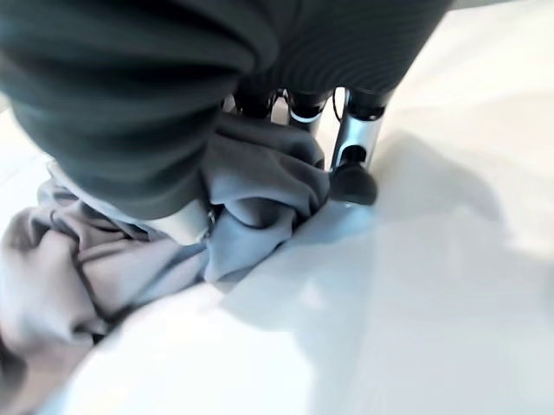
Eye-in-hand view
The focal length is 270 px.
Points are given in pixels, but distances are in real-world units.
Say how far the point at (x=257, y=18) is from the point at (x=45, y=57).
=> 43 millimeters.
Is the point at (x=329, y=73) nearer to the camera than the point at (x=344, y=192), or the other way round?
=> The point at (x=329, y=73).
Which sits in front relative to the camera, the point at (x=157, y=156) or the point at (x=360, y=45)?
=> The point at (x=157, y=156).
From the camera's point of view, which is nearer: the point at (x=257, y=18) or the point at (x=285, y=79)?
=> The point at (x=257, y=18).
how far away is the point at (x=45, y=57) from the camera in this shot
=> 52 millimeters.
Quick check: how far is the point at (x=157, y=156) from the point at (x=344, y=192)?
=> 95 millimeters.
